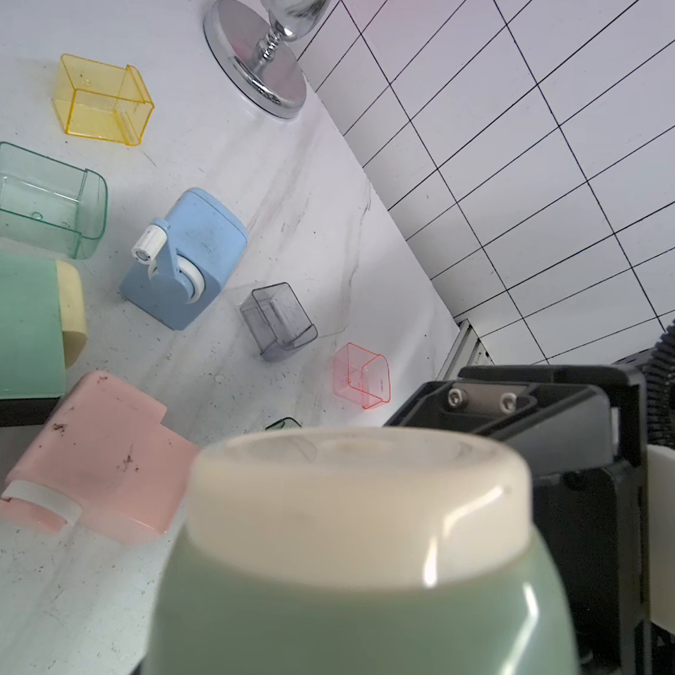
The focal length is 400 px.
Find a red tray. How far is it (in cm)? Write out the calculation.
Location: (361, 384)
Opposite edges: (361, 347), (361, 407)
Size in pixels = 407 - 347 = 60 px
Actual size ≈ 7.2 cm
Distance from the camera = focal length * actual size / size in pixels = 400 * 7.2 / 60 = 48.0 cm
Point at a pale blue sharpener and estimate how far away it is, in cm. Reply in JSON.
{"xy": [185, 257], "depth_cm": 26.1}
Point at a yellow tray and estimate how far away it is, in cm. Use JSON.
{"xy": [103, 99], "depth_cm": 31.0}
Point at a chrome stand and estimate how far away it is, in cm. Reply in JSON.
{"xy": [261, 62], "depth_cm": 51.0}
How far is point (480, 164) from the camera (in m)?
0.613
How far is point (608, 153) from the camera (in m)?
0.535
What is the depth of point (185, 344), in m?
0.325
